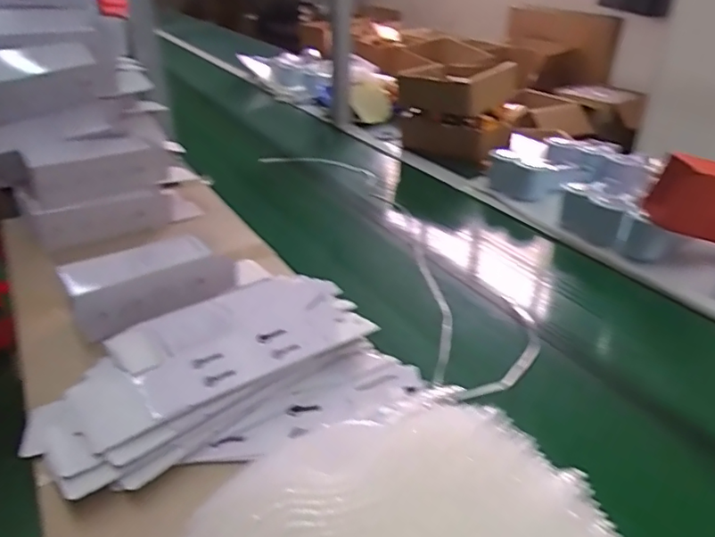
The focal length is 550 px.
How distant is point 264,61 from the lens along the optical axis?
69.48 inches

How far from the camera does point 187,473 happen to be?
0.49 m

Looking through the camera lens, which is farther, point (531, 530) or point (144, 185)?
point (144, 185)

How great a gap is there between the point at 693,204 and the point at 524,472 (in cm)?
52.9

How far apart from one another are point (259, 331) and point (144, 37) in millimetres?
794

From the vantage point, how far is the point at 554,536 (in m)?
0.32

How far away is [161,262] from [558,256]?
23.82 inches

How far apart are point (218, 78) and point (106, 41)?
2.845 feet

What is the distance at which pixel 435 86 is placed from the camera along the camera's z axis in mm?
1086

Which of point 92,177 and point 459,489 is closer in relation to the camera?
point 459,489

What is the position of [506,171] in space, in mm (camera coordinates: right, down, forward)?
(263, -170, 972)

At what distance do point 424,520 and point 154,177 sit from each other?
70.5 cm

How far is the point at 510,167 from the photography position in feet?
3.17

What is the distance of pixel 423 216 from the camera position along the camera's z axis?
106.4 cm

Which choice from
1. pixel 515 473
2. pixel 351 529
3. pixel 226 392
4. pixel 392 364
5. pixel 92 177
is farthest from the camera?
pixel 92 177

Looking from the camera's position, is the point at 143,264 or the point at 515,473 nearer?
the point at 515,473

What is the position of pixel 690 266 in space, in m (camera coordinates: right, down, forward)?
(0.454, -0.003, 0.752)

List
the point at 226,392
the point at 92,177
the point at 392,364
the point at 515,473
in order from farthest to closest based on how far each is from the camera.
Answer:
the point at 92,177 > the point at 392,364 > the point at 226,392 > the point at 515,473

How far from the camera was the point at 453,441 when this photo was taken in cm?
37.2

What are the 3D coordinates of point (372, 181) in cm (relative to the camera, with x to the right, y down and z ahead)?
(2.8, -16.5, 104.6)

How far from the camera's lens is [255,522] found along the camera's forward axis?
317mm

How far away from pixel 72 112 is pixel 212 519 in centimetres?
72.4

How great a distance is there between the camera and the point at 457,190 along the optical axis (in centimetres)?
103.8
